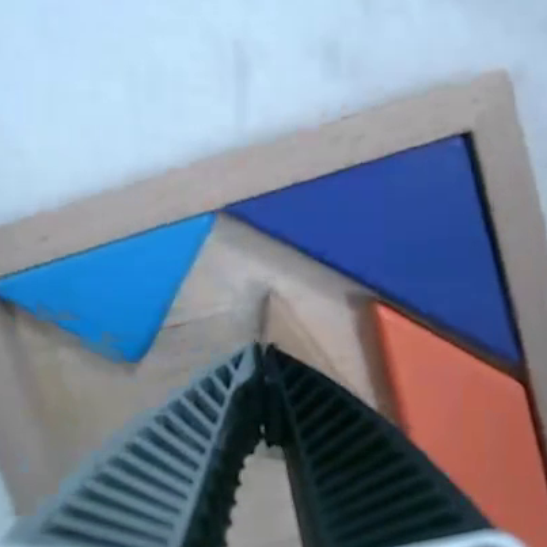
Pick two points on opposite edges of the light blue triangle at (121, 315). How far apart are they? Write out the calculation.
Real size ~ 2.3 cm
Endpoints: (100, 247), (135, 360)
Apparent size = sqrt((135 - 100)**2 + (360 - 247)**2) = 118 px
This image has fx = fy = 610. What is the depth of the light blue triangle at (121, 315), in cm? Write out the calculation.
Distance from the camera = focal length * real size / apparent size = 610 * 2.3 / 118 = 11.9 cm
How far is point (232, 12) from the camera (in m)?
0.124
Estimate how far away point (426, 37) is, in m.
0.123
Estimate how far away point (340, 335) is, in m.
0.127
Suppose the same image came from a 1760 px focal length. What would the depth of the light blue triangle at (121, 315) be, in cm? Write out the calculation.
Distance from the camera = focal length * real size / apparent size = 1760 * 2.3 / 118 = 34.3 cm
